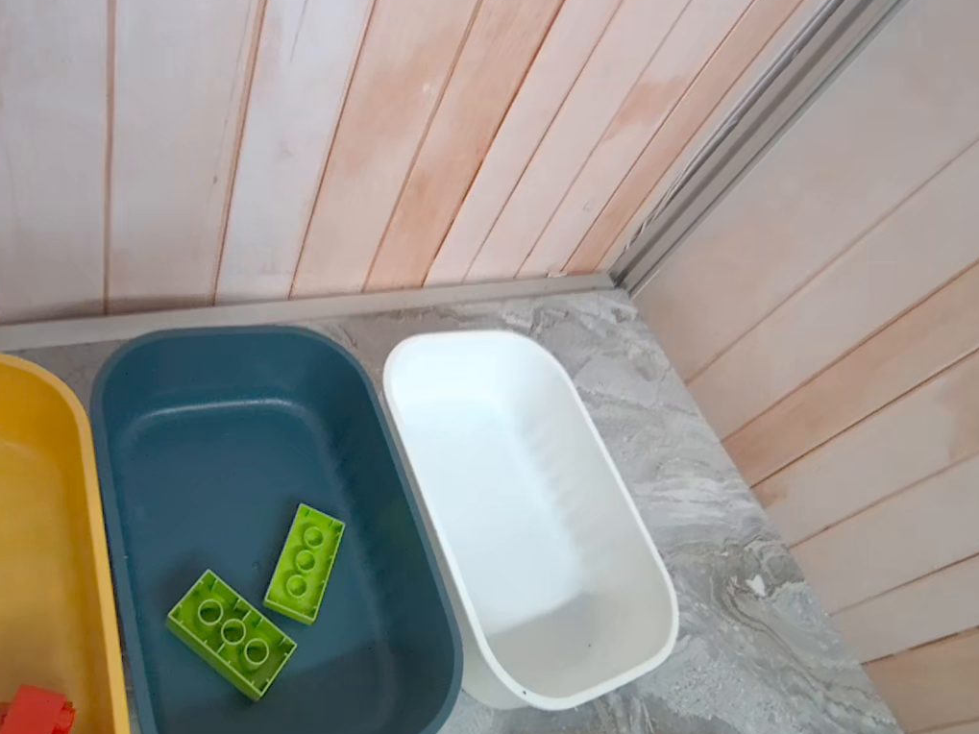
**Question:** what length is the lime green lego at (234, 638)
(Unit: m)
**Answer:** 0.064 m

